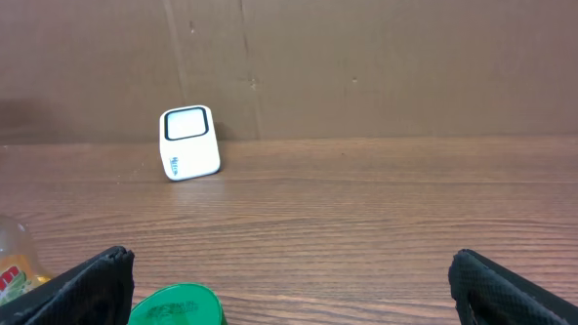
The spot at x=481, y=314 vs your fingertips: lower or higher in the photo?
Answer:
Lower.
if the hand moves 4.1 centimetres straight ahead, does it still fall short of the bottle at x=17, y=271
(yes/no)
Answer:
Yes.
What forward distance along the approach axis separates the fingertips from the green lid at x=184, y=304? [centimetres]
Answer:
7.3 centimetres.
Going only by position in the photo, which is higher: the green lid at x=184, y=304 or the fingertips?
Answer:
The fingertips.
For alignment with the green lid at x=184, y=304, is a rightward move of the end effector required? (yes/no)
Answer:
No.
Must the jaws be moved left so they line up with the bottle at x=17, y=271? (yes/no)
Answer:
Yes.
